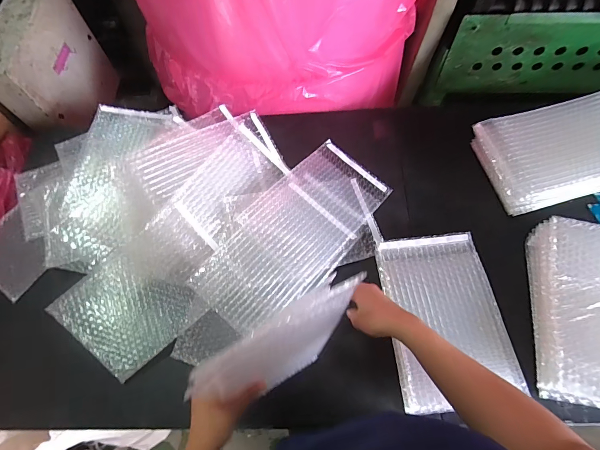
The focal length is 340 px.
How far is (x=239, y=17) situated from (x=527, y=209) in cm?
66.8

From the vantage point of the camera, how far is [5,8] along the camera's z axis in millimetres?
815

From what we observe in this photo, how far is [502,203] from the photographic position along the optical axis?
71.6 cm

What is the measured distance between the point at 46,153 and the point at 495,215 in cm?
111.3

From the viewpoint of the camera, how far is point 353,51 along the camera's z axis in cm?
75.2

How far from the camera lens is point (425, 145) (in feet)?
2.62

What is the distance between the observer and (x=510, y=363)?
1.854ft

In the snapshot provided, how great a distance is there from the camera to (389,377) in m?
0.58

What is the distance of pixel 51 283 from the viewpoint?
69.7 centimetres

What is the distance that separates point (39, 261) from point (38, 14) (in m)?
0.61

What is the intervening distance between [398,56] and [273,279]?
639mm

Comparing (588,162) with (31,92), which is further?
(31,92)

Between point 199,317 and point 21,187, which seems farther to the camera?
point 21,187

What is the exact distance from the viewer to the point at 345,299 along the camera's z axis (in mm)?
419

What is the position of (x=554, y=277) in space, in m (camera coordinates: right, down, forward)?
(0.439, 0.092, 0.591)

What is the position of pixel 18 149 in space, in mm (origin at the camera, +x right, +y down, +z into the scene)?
(-711, -188, 844)

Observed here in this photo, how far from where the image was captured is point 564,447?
31.8 centimetres

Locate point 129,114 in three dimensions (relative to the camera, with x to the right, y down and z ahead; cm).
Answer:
(-39.3, -25.1, 77.6)

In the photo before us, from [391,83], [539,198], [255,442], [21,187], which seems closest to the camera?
[539,198]

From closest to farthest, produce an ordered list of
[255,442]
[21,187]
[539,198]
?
[539,198], [21,187], [255,442]

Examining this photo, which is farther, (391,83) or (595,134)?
(391,83)

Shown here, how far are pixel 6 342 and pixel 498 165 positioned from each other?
104.3cm

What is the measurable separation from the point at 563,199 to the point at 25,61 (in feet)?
4.01
